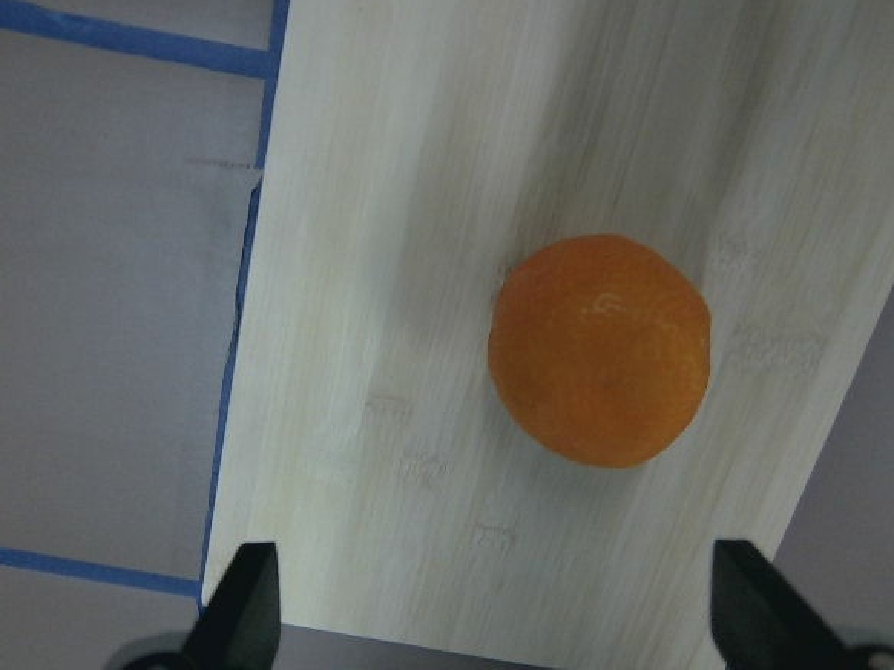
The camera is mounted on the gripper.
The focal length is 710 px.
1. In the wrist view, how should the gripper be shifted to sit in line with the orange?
right by 3.4 cm, up by 4.2 cm
